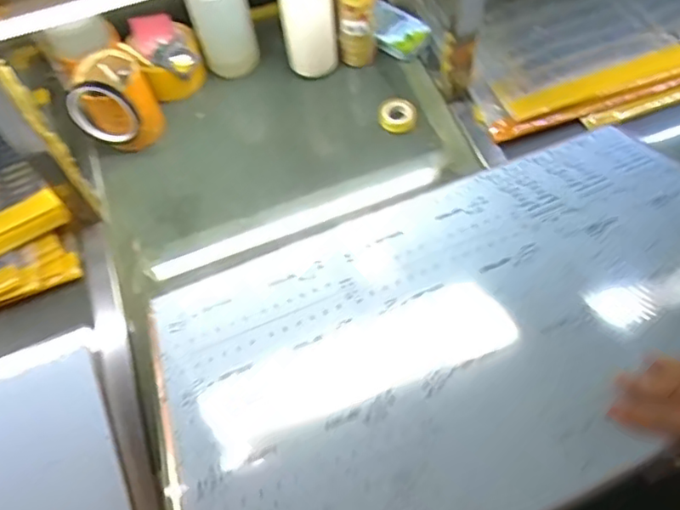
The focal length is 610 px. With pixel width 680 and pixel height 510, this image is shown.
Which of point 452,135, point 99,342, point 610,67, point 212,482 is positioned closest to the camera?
point 212,482

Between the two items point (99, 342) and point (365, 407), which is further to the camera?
point (99, 342)

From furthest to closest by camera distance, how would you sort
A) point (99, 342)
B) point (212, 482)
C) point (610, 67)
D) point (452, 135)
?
1. point (610, 67)
2. point (452, 135)
3. point (99, 342)
4. point (212, 482)

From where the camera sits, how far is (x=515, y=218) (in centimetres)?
70.6

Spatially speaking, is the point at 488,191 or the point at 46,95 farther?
the point at 46,95

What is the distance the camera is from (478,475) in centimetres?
48.0

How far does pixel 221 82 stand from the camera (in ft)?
2.99

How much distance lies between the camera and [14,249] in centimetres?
74.4

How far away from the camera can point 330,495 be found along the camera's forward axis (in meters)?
0.48

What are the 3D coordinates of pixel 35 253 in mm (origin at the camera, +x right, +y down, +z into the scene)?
(-368, -2, 737)

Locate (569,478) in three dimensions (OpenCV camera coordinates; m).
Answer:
(0.170, 0.166, 0.453)

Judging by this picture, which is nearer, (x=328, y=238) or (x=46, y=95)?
(x=328, y=238)

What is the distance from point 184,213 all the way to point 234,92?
23.5 centimetres

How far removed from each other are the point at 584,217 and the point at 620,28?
40.4 cm

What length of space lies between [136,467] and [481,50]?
2.144ft

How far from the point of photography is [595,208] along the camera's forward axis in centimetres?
70.5

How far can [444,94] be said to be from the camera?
33.14 inches

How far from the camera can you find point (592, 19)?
3.098 ft

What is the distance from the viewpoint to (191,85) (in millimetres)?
853

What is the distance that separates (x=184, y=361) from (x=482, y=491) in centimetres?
32.4

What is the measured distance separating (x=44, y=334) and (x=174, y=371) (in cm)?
22.5

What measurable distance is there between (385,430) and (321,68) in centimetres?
53.7

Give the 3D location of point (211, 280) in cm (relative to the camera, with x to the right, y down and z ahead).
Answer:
(-15.5, 3.1, 73.7)
